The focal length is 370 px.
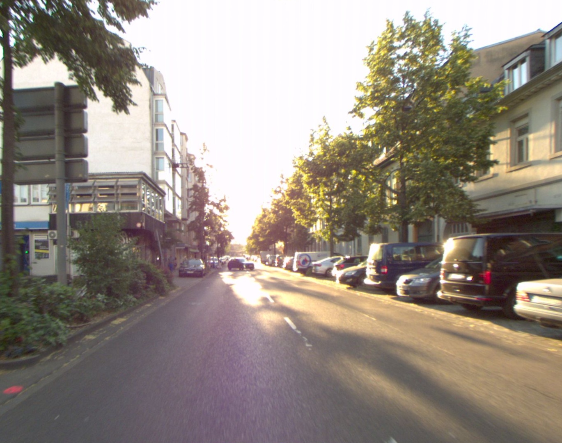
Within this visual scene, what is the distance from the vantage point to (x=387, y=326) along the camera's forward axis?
28.9ft

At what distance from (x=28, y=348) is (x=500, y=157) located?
66.6 ft

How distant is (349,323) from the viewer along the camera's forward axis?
9.10m

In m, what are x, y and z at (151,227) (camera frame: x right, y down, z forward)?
(-9.92, 0.49, 27.05)

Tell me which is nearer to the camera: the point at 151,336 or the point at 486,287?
the point at 151,336

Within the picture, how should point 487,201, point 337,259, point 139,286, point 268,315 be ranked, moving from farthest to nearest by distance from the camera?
point 337,259, point 487,201, point 139,286, point 268,315

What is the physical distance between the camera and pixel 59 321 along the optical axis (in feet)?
20.5

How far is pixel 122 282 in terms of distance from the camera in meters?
9.46

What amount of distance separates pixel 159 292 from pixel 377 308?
7.86 metres

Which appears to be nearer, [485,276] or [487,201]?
[485,276]

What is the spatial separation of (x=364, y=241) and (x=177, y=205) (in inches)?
795

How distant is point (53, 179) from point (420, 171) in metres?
14.4

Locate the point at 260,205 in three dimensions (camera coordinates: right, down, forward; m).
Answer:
(-4.59, -2.78, 71.77)

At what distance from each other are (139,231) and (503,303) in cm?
2471

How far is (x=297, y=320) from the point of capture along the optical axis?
9294mm

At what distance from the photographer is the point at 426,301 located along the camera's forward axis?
11.3 meters

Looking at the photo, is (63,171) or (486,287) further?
(486,287)

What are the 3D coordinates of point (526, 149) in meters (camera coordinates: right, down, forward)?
(10.26, -2.94, 18.06)

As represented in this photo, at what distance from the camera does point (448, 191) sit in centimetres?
1523

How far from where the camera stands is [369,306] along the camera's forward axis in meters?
12.2

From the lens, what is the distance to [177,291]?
16991mm

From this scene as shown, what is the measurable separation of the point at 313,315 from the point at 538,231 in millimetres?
12781

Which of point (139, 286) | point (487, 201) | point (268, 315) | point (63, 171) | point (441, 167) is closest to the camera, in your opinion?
point (63, 171)
